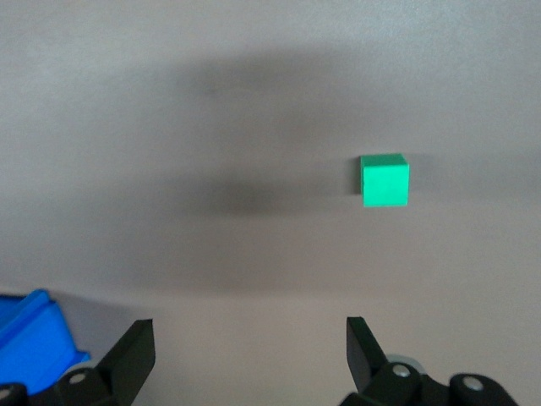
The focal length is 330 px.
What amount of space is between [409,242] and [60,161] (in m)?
0.374

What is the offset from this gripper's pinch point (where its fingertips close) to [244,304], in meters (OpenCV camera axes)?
(-0.022, 0.059, 0.227)

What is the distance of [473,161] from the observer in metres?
0.277

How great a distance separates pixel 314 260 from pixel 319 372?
0.173m

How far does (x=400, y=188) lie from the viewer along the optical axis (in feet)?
0.865

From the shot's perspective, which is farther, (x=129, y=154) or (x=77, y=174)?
(x=77, y=174)

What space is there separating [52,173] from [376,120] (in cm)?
34.3

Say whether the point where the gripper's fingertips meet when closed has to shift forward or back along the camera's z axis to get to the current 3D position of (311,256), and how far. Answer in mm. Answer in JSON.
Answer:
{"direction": "forward", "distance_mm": 182}

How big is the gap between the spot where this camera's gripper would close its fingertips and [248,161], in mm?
180

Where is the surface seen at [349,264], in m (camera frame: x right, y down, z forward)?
(0.080, 0.063, 0.342)

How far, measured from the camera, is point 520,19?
0.756 feet

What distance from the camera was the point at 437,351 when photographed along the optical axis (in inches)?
14.62

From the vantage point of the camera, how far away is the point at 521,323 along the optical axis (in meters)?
0.336

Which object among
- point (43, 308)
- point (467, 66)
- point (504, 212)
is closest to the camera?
point (467, 66)

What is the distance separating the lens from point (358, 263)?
340 mm

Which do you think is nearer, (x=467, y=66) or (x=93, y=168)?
(x=467, y=66)

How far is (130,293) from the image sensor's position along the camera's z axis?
41.8 cm

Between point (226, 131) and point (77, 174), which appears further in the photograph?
point (77, 174)

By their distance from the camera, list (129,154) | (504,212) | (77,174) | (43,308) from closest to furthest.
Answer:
(504,212), (129,154), (77,174), (43,308)

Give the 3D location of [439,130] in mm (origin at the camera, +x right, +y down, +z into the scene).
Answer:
(140, -61, 271)

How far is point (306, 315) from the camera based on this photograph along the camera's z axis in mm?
381

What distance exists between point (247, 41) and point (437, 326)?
0.347m

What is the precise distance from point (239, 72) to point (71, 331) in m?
0.445

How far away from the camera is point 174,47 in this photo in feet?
0.917

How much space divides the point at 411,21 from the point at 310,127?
0.108 meters

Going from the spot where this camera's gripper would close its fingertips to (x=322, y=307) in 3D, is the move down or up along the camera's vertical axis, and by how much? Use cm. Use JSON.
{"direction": "down", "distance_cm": 5.8}

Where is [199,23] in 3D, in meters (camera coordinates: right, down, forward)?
(-0.061, -0.149, 0.268)
